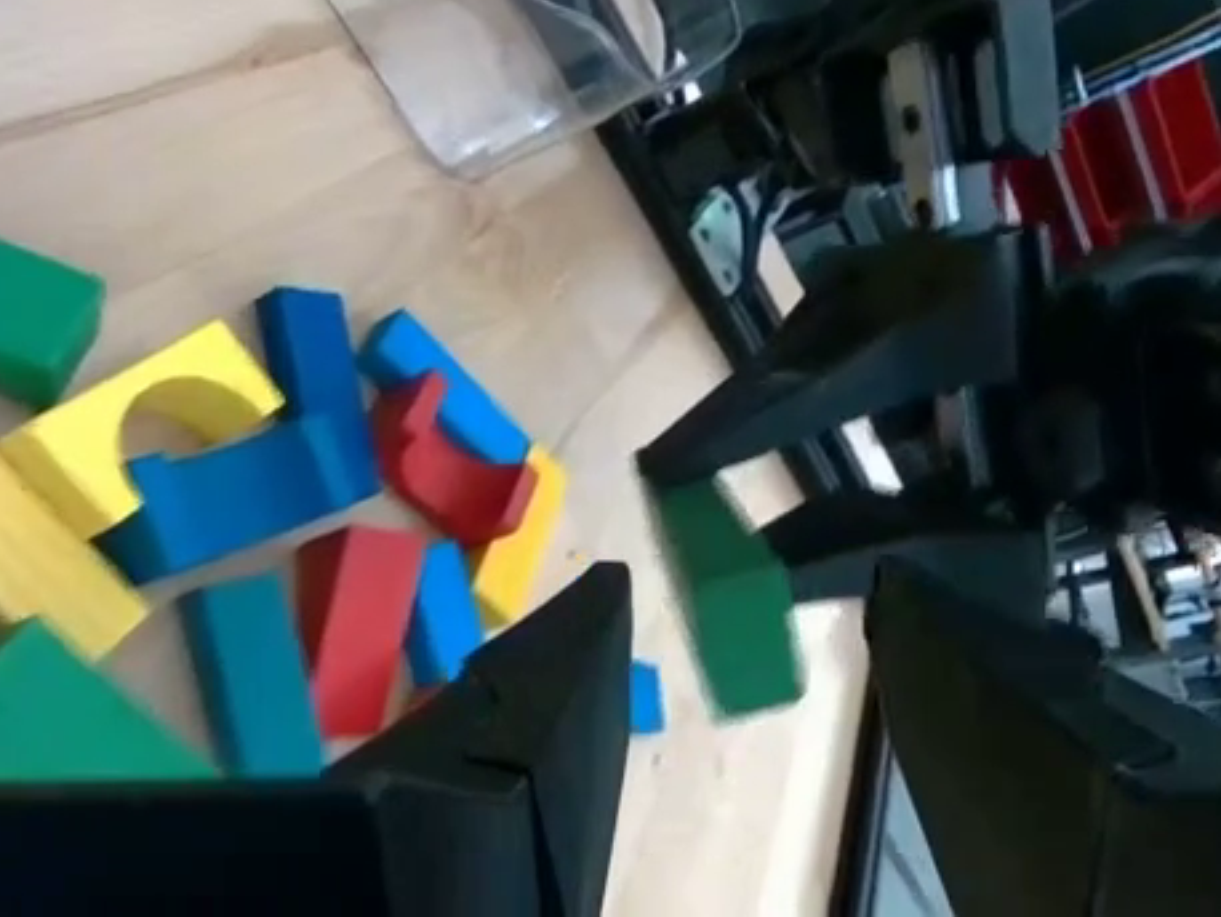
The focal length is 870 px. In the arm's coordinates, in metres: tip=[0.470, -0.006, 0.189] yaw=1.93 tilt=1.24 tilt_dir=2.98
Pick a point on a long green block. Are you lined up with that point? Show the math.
Long green block: at (729, 571)
Where the gripper would land if it went straight down: (36, 787)
Offset right in the picture ≈ 0.015 m
Offset up in the picture ≈ 0.012 m
Picture right, in the arm's axes = (cos(yaw), sin(yaw)) = (cos(1.93), sin(1.93)) = (-0.352, 0.936)
Picture up, in the arm's axes = (-sin(yaw), cos(yaw)) = (-0.936, -0.352)
Move = offset right × picture right + offset up × picture up = 0.015 × (-0.352, 0.936) + 0.012 × (-0.936, -0.352) = (-0.017, 0.010) m
Target = tip + move = (0.470, -0.006) + (-0.017, 0.010) = (0.453, 0.004) m
Distance to move = √((-0.017)² + 0.010²) = 0.01972 m
Lined up (within 0.02 m)? 0.01972 < 0.02, so yes
